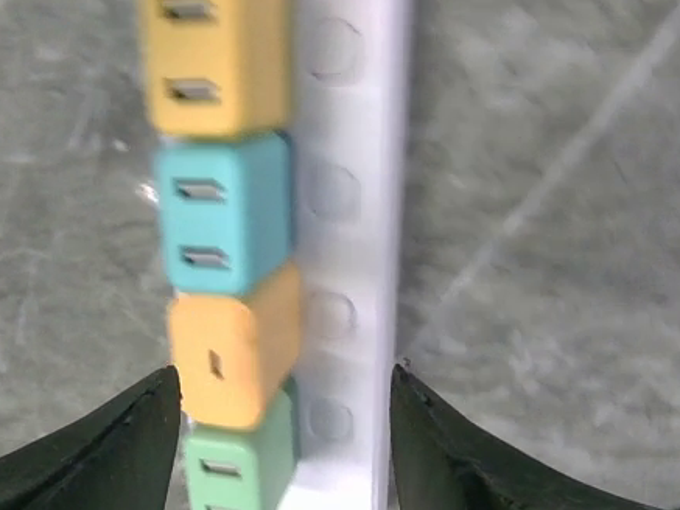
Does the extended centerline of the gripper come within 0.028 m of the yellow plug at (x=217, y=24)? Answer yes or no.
No.

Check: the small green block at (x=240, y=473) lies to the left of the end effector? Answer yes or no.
Yes.

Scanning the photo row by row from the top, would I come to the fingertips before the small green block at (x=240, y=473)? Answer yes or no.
Yes.

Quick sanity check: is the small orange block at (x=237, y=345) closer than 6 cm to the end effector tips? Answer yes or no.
Yes.

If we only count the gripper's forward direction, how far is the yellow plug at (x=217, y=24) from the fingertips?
About 2 in.

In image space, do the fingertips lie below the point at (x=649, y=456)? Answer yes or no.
No.

